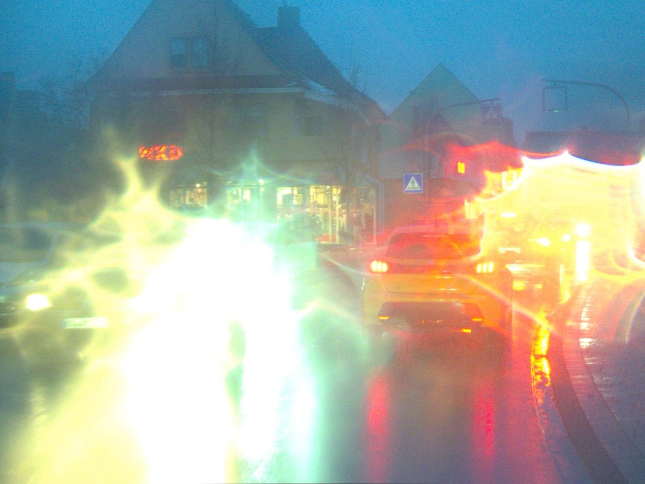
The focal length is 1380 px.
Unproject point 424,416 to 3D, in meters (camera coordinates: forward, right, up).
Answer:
(15.68, 1.15, -1.97)

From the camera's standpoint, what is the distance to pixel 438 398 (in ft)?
51.2

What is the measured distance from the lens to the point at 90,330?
594 inches

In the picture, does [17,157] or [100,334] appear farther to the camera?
[17,157]

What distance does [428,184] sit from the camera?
2103 inches

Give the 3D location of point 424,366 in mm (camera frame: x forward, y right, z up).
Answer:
(15677, 1153, -1403)

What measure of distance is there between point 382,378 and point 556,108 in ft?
103

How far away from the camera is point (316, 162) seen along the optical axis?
60344 mm

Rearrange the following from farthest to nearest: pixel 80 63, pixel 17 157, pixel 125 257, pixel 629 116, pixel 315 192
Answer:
pixel 315 192, pixel 629 116, pixel 80 63, pixel 17 157, pixel 125 257

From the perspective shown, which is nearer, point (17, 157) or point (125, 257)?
point (125, 257)

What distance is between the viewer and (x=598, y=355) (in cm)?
1533

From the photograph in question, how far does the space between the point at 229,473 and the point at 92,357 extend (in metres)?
7.10

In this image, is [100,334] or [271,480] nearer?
[271,480]

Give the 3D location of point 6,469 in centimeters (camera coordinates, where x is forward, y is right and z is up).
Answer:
(838, -192, -137)

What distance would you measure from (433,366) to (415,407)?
0.51 m

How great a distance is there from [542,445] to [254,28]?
52689mm

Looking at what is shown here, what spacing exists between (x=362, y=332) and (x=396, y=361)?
0.53 meters

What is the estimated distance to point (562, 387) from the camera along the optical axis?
40.5ft

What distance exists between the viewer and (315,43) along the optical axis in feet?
236

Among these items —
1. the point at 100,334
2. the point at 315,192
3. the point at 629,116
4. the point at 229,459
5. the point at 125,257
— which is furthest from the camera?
the point at 315,192

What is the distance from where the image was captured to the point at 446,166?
5331 cm

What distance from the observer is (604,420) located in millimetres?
10345

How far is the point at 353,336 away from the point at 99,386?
2.90 metres
